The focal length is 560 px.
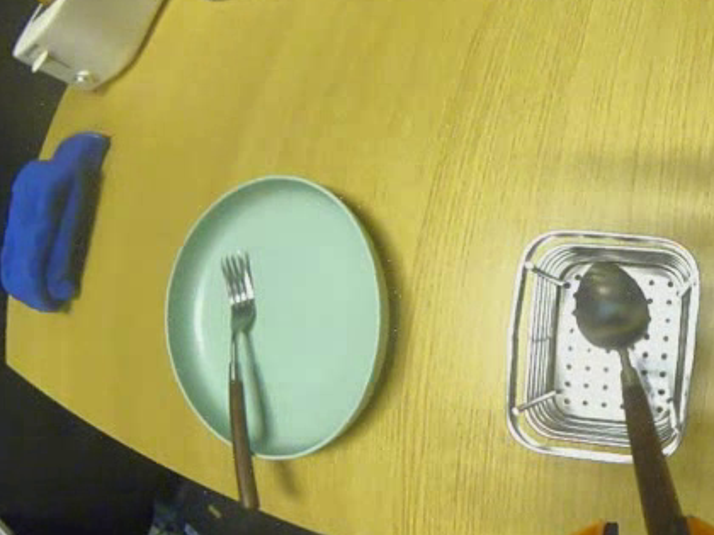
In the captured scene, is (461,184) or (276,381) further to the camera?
(276,381)

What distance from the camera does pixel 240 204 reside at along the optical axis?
442 millimetres

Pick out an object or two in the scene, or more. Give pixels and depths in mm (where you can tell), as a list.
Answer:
- white box (102, 4)
- wire cutlery holder (602, 342)
- green plate (306, 269): 411 mm
- wooden table (638, 101): 307 mm

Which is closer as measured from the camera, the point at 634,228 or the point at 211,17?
the point at 634,228

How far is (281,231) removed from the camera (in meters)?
0.43

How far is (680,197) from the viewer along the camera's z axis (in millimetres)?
281

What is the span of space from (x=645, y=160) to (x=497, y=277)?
123 mm

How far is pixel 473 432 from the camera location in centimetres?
33.0

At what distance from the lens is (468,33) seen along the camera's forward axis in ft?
1.27

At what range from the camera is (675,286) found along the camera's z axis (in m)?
0.27

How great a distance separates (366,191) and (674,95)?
22.1 cm

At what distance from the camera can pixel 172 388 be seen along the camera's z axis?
48.6 cm

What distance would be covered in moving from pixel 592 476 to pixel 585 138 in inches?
9.51

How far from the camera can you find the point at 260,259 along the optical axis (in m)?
0.44

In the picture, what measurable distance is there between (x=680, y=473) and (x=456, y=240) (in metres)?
0.22

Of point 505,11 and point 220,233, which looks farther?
point 220,233

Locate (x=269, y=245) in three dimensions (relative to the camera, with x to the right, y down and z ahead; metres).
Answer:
(-0.070, -0.020, 0.433)

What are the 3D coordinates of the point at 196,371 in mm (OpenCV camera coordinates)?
(-139, 88, 443)
